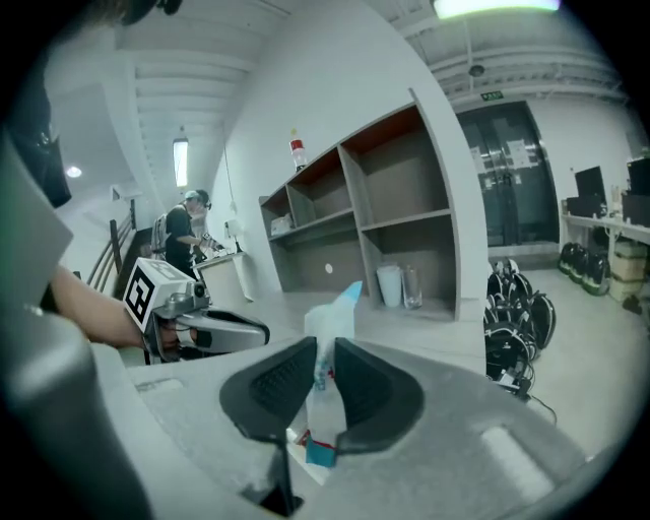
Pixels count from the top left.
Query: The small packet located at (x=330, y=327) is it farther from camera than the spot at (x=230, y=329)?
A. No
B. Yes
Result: A. No
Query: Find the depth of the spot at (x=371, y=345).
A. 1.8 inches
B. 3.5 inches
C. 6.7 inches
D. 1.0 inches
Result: B. 3.5 inches
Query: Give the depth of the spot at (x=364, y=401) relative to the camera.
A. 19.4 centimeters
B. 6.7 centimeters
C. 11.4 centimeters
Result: B. 6.7 centimeters
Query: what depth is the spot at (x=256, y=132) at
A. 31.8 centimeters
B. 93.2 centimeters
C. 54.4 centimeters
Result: B. 93.2 centimeters
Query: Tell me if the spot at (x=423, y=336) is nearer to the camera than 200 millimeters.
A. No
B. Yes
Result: A. No
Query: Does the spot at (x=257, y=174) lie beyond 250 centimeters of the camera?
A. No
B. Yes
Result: A. No
